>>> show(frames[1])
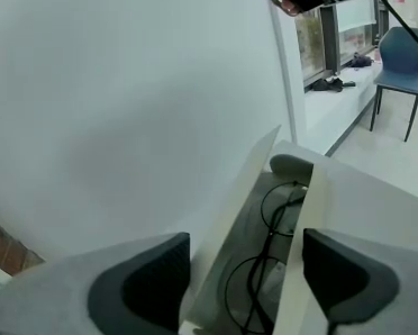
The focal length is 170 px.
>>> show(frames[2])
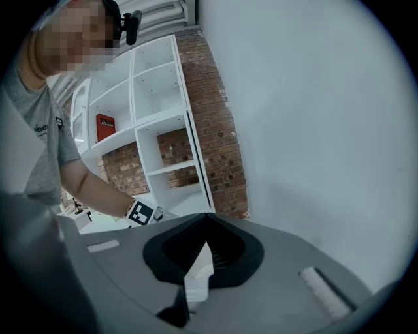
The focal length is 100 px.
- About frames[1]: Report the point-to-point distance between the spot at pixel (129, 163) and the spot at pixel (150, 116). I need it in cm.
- Around 14 centimeters.
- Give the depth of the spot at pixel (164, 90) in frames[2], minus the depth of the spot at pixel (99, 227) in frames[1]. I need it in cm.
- 10 centimeters.
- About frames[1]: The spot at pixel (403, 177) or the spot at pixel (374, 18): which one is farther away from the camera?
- The spot at pixel (374, 18).
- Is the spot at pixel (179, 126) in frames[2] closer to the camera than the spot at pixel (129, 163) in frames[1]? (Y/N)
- N.
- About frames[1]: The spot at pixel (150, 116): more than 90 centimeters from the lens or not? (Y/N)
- N.
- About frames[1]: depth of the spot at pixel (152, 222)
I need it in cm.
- Around 56 centimeters.
